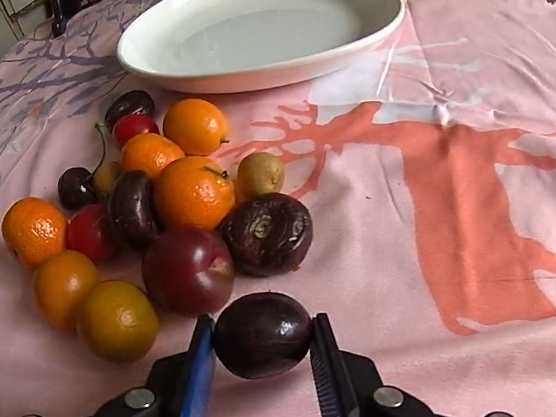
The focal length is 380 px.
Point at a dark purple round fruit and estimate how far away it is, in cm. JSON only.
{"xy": [262, 335], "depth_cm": 10.8}
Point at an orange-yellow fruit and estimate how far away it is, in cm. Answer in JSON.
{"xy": [34, 225], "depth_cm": 17.4}
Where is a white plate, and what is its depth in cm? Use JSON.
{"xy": [258, 29], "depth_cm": 32.3}
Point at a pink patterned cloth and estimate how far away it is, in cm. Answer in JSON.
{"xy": [524, 245], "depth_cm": 15.4}
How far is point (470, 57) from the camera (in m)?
0.253
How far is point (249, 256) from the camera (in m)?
0.165
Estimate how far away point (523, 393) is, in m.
0.112
